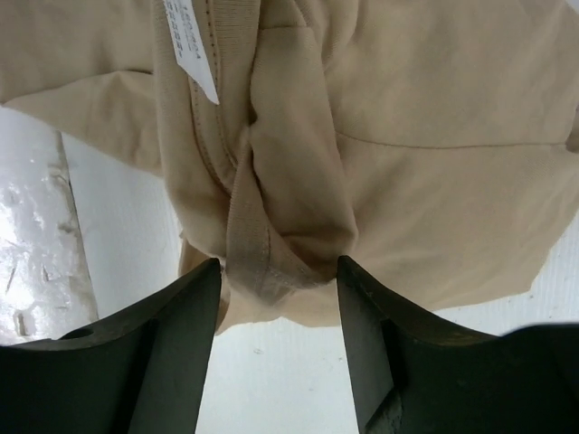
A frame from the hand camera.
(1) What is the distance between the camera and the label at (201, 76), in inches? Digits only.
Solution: 4.6
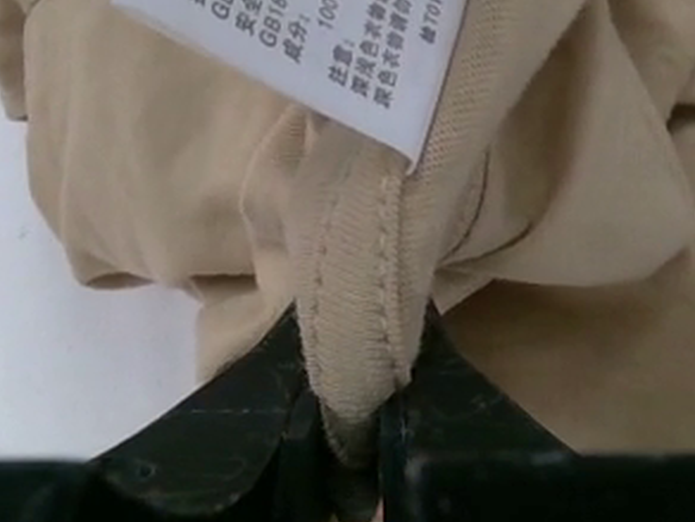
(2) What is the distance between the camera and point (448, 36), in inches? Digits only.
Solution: 4.0
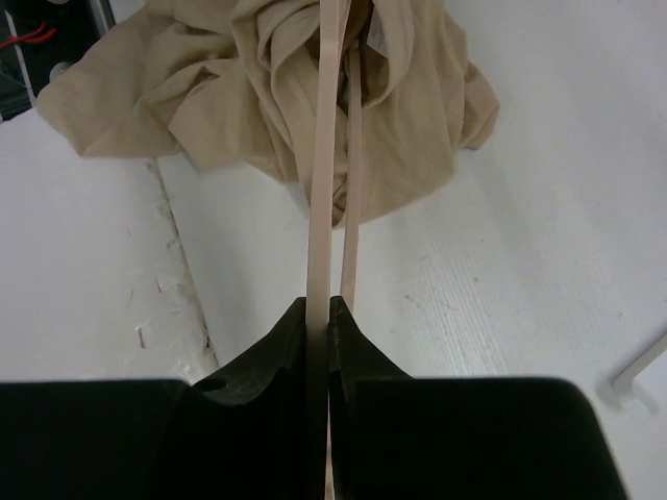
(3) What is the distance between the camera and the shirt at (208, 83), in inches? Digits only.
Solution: 13.9
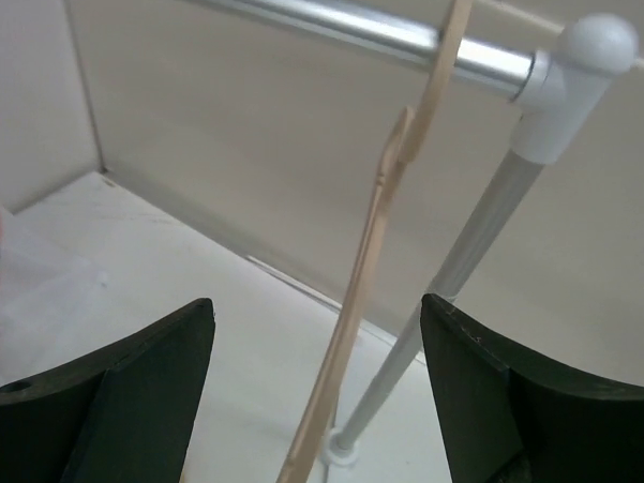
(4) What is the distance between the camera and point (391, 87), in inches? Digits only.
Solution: 19.8
